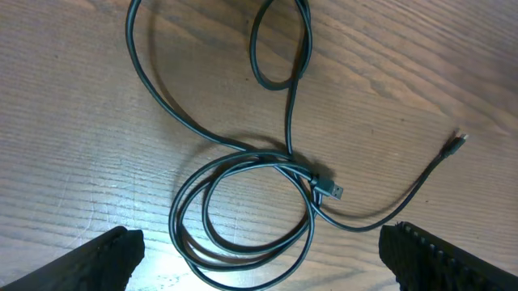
Lateral shift needed to align the end effector with the small plug at (326, 187), in cm? -> 6.0 right
tcp to the small plug at (326, 187) along the approach axis, how far
I need it in cm. Digits only. -> 12.7
